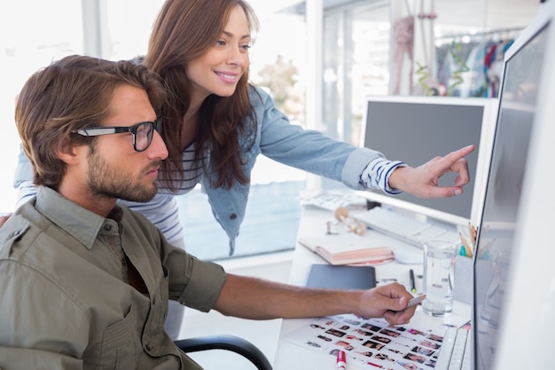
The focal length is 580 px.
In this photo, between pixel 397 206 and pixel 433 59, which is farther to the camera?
pixel 433 59

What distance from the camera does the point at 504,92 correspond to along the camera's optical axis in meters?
1.00

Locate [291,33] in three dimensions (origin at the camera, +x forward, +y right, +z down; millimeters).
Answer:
(3549, 85, -932)

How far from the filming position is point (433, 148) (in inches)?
74.2

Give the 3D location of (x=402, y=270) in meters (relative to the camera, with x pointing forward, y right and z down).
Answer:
(1.65, 0.36, 0.24)

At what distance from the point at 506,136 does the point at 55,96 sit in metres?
0.79

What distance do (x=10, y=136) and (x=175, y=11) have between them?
1.70 m

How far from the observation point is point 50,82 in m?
1.08

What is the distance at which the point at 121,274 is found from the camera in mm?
1102

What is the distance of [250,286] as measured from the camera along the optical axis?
1.38 m

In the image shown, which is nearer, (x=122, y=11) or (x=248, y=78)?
(x=248, y=78)

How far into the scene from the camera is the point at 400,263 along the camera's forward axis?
1717 millimetres

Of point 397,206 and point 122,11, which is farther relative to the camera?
point 122,11

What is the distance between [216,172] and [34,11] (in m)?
1.64

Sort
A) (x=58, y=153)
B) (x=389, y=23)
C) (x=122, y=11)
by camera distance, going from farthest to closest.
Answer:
(x=389, y=23)
(x=122, y=11)
(x=58, y=153)

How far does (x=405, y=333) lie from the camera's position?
4.00ft

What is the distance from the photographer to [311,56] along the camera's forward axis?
134 inches

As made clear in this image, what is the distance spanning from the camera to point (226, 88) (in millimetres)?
1512

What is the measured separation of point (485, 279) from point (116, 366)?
0.65 meters

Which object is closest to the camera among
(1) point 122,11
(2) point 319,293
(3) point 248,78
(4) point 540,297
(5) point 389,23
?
(4) point 540,297

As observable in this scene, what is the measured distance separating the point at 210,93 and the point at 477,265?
911mm

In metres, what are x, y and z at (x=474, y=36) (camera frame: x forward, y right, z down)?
(3.56, 1.22, -0.91)

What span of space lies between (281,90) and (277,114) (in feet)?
6.94
